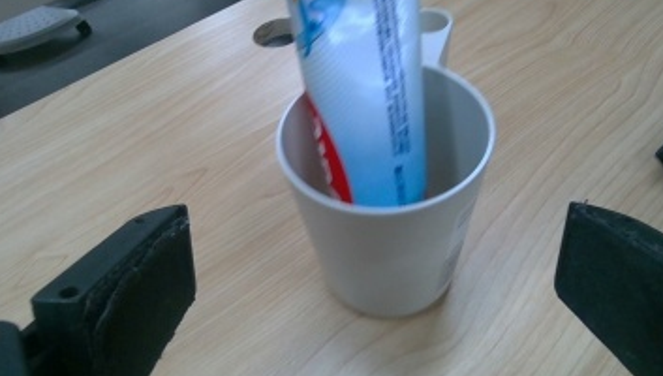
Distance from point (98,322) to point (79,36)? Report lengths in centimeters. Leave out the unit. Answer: 200.1
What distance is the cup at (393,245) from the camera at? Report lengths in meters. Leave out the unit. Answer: 0.135
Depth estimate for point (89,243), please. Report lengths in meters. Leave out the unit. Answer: 0.251
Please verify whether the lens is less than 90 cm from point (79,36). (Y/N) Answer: N
